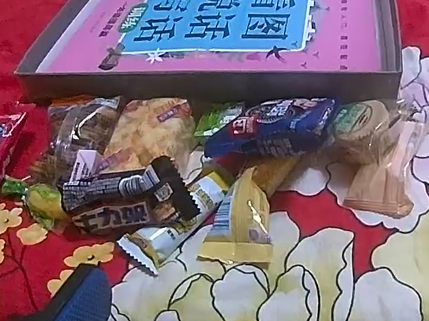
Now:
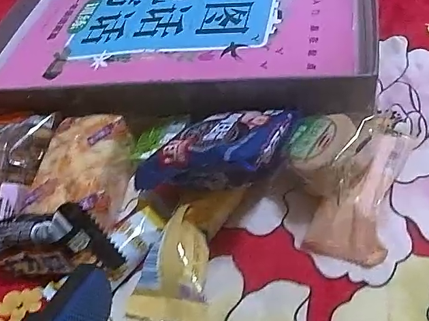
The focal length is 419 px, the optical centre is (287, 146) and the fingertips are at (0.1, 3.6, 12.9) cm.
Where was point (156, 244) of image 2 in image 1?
[226, 199]
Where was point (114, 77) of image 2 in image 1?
[171, 69]
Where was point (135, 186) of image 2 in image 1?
[203, 156]
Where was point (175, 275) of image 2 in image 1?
[245, 222]
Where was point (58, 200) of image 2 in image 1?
[135, 164]
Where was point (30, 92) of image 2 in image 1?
[95, 76]
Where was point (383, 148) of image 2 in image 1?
[405, 129]
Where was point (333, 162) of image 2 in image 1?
[372, 134]
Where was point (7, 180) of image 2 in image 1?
[81, 148]
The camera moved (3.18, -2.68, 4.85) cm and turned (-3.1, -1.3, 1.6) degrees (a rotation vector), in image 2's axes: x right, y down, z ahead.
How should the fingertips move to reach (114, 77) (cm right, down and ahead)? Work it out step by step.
Match in image 1: (171, 69)
Lens distortion: too large to triangulate
Estimated depth ≈ 26.5 cm
Right of the camera ≈ -11.7 cm
Down from the camera ≈ -4.7 cm
Offset = (right, down, depth) − fingertips = (-11.7, -4.7, 26.5) − (0.1, 3.6, 12.9) = (-11.8, -8.3, 13.6) cm
Is that point where the fingertips would close? no
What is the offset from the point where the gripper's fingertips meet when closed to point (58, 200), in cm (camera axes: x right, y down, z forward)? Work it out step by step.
Match in image 1: (135, 164)
Lens distortion: too large to triangulate
Estimated depth ≈ 19.1 cm
Right of the camera ≈ -11.7 cm
Down from the camera ≈ 2.8 cm
Offset = (right, down, depth) − fingertips = (-11.7, 2.8, 19.1) − (0.1, 3.6, 12.9) = (-11.8, -0.8, 6.2) cm
Is that point where the fingertips would close? no
